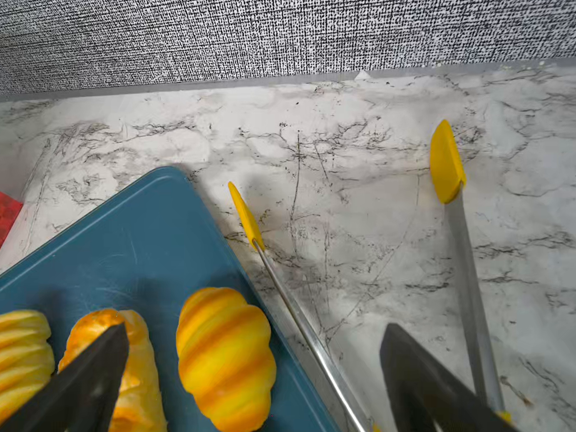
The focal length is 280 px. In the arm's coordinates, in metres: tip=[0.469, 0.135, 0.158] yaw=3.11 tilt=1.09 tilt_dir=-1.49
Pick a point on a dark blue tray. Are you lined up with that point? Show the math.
Dark blue tray: at (145, 250)
Where the gripper would land if it went straight down: (296, 371)
Error right in the image: about -0.143 m
Error up in the image: about 0.099 m
Image right, in the arm's axes = (cos(yaw), sin(yaw)) = (cos(3.11), sin(3.11)) = (-1.000, 0.032)
Image up, in the arm's axes = (-sin(yaw), cos(yaw)) = (-0.032, -1.000)
Move = error right * image right + error up * image up = -0.143 * (-1.000, 0.032) + 0.099 * (-0.032, -1.000) = (0.140, -0.104) m
Goal = tip + move = (0.469, 0.135) + (0.140, -0.104) = (0.609, 0.031) m
Length of the move = sqrt(0.140^2 + (-0.104)^2) = 0.174 m
Lined up (within 0.02 m)? 0.174 >= 0.02, so no
